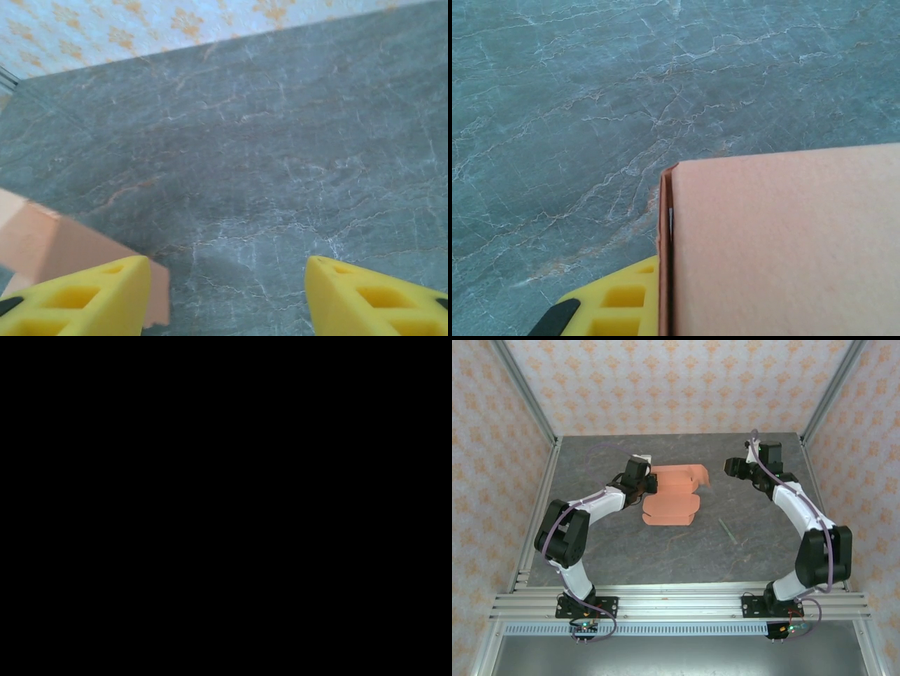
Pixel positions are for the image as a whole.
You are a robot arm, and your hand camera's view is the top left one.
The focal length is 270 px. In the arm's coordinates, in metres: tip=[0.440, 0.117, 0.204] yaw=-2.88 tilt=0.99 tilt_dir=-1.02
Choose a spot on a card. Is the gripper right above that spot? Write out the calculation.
Card: pixel (50, 245)
Going straight down, the gripper lands at: (310, 293)
Offset right in the image ≈ -0.141 m
Offset up in the image ≈ 0.024 m
Image right, in the arm's axes = (cos(yaw), sin(yaw)) = (cos(-2.88), sin(-2.88)) = (-0.966, -0.259)
Image up, in the arm's axes = (-sin(yaw), cos(yaw)) = (0.259, -0.966)
Move = offset right × image right + offset up × image up = -0.141 × (-0.966, -0.259) + 0.024 × (0.259, -0.966) = (0.142, 0.013) m
Goal = tip + move = (0.440, 0.117) + (0.142, 0.013) = (0.582, 0.130) m
Length of the move = √(0.142² + 0.013²) = 0.143 m
Lined up (within 0.02 m)? 0.143 ≥ 0.02, so no
